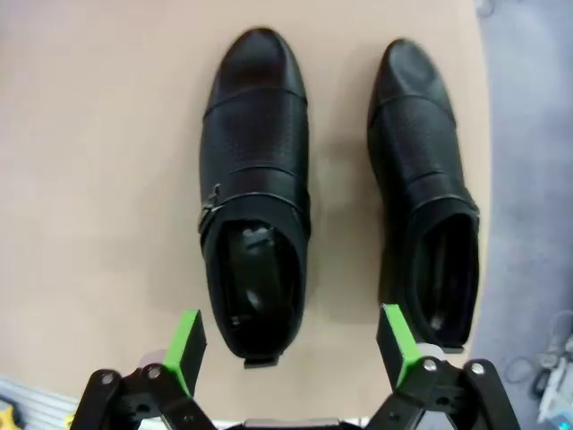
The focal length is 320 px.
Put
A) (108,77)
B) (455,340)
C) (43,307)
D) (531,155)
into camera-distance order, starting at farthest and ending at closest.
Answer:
(531,155), (43,307), (108,77), (455,340)

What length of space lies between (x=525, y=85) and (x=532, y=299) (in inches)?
42.43

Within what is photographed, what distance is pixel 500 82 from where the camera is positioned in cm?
118.9

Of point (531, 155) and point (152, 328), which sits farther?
point (531, 155)

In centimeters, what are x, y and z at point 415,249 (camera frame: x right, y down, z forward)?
(8.9, 2.0, 21.2)

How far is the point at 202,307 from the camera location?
0.306 meters

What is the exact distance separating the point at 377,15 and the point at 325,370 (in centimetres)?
37.1

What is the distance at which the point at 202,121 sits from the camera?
0.874 feet

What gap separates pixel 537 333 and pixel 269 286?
186.3cm

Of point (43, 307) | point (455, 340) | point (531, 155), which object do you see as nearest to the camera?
point (455, 340)

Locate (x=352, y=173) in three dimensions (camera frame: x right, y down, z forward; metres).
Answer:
(0.061, -0.044, 0.294)

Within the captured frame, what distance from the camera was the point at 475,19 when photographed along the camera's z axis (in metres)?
0.275

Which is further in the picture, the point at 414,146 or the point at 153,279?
the point at 153,279

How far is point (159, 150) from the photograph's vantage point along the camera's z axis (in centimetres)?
28.6

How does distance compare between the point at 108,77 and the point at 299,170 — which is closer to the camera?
the point at 299,170

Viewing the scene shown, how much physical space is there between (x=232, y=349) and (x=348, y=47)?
28.3 cm

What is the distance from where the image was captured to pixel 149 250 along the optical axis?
0.297 m

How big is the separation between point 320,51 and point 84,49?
251mm

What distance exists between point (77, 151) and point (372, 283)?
32.8 cm

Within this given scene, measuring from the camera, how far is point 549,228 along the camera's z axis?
4.151 feet

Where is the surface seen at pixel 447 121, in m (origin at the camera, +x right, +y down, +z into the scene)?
(0.139, -0.086, 0.249)

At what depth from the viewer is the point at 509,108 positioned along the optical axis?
1.202 metres

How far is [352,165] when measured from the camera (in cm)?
29.3
